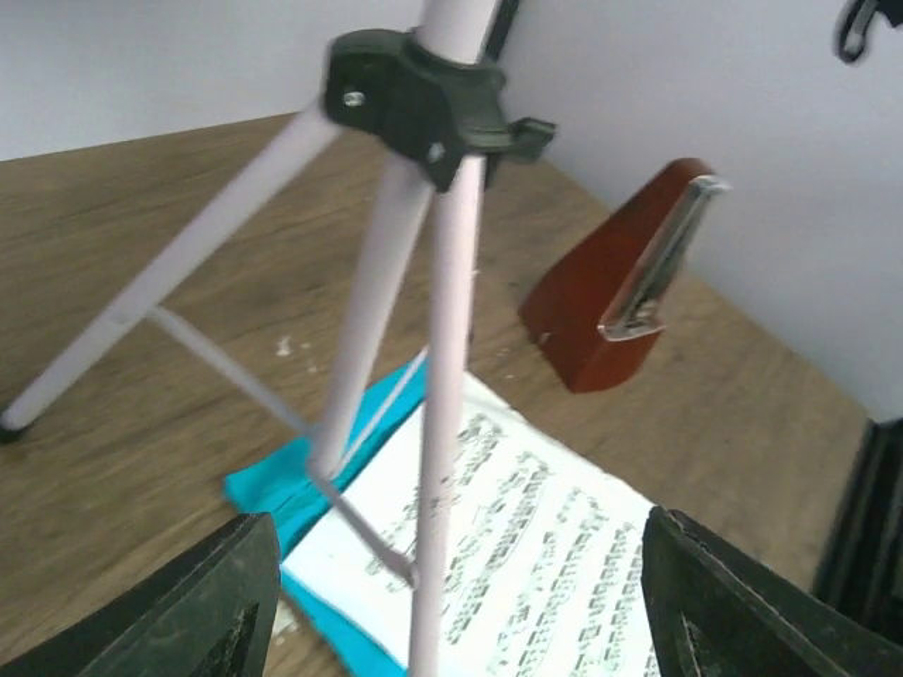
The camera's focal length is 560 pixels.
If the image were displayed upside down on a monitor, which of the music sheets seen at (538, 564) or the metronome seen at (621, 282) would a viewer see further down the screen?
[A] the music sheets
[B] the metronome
B
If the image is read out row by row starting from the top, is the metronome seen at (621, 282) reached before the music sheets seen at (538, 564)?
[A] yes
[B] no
A
